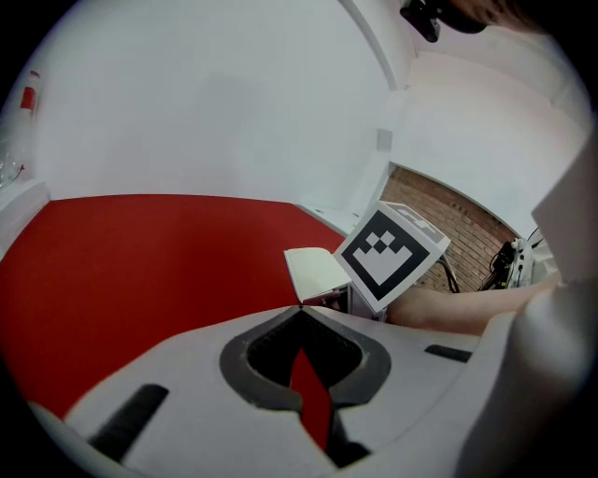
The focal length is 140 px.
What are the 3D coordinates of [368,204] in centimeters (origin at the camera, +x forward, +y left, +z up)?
(136.3, -71.8, 35.2)

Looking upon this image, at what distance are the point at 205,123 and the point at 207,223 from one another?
366mm

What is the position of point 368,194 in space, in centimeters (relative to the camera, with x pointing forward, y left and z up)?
(134.0, -71.4, 45.6)

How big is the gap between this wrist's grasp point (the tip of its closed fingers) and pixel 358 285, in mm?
44

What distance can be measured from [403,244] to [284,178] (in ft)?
2.368

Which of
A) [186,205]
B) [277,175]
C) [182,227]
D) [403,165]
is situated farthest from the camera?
[403,165]

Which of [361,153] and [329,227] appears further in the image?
[361,153]

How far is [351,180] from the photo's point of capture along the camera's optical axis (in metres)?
1.183

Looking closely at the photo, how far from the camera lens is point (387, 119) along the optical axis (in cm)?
96.3

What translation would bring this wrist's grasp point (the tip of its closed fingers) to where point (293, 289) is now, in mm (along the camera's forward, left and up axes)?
(155, 19, -47)

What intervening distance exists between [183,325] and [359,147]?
1389 mm

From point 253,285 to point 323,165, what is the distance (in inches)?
34.19

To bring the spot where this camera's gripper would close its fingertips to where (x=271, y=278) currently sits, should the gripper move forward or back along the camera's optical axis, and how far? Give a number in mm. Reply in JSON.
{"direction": "forward", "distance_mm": 159}

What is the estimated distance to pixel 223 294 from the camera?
200 millimetres

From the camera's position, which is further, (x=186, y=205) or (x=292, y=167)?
(x=292, y=167)

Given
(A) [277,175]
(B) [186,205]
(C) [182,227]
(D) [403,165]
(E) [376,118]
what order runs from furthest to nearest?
(D) [403,165]
(E) [376,118]
(A) [277,175]
(B) [186,205]
(C) [182,227]

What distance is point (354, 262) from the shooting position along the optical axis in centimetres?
11.9

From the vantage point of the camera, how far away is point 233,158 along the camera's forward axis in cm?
49.2

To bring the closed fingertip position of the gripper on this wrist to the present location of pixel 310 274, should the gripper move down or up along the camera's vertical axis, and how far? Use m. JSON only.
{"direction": "down", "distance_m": 0.029}

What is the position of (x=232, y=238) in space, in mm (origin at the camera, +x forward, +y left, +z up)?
(333, 169, 0)

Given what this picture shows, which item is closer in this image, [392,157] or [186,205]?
[186,205]

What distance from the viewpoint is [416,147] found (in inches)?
39.17

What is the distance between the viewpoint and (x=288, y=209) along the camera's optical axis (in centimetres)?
71.0

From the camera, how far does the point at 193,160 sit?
39.7 cm

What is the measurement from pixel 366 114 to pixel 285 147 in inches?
33.14

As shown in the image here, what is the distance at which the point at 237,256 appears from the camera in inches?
11.29

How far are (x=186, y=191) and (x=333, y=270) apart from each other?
0.581 metres
